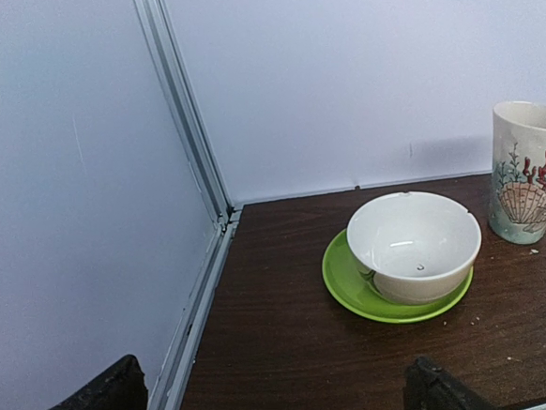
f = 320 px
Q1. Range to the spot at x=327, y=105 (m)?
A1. 0.429 metres

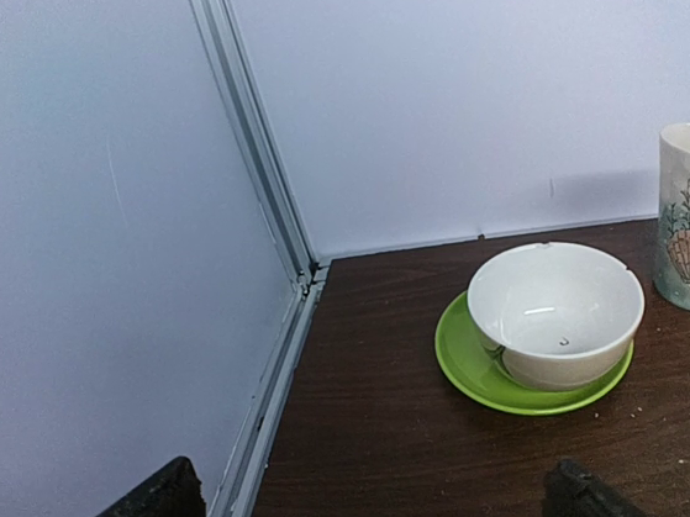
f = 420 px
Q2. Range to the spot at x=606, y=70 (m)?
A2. 0.353 metres

